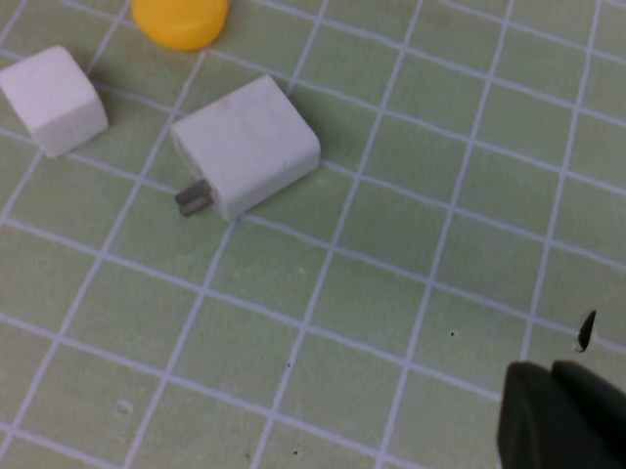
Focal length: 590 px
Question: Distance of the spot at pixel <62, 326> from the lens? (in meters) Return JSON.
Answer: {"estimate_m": 0.262}

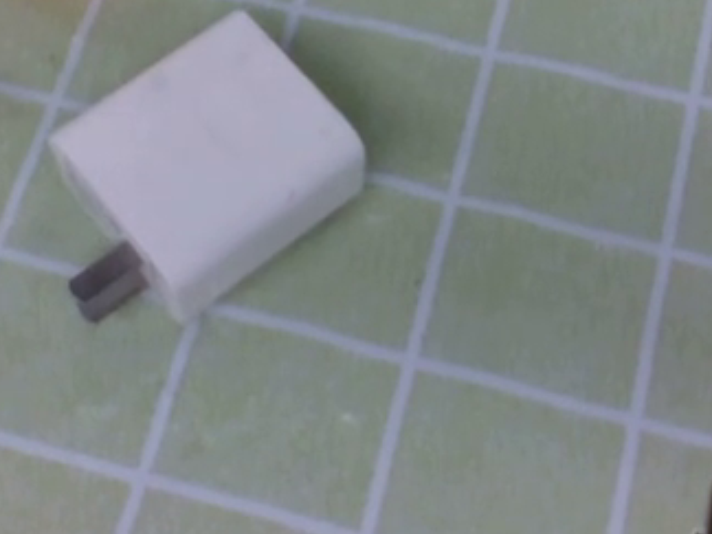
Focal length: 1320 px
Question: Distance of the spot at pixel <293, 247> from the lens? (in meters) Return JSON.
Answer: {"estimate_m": 0.309}

